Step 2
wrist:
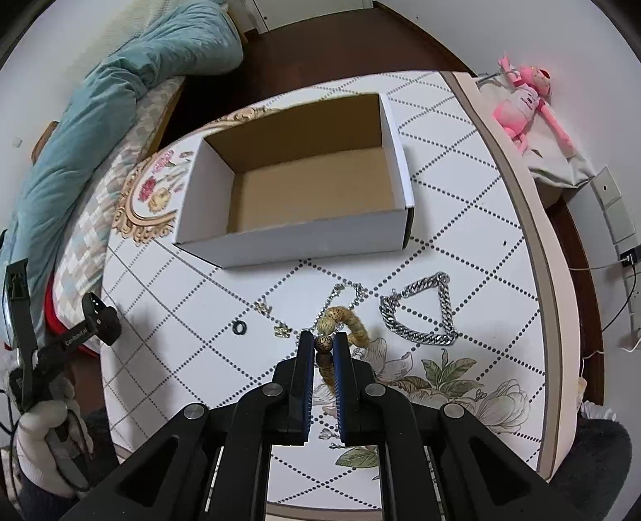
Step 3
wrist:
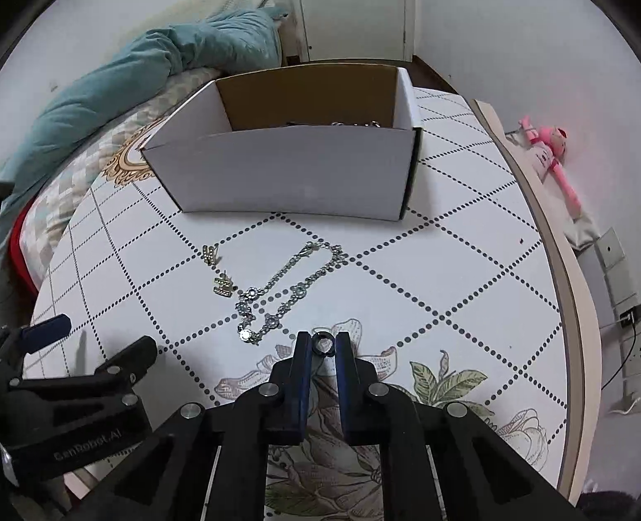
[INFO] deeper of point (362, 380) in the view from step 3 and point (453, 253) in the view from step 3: point (453, 253) in the view from step 3
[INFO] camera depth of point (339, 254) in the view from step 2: 8 inches
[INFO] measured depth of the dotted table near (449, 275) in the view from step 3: 6 inches
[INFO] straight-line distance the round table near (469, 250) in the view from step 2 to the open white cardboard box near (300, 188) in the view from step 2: 7 inches
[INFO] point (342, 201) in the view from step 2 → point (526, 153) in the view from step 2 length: 22 inches
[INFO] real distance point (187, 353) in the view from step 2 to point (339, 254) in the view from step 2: 7 inches
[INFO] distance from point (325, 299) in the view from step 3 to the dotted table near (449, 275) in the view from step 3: 3 inches
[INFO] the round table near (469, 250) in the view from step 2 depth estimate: 8 inches
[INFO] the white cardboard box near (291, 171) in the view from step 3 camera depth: 6 inches
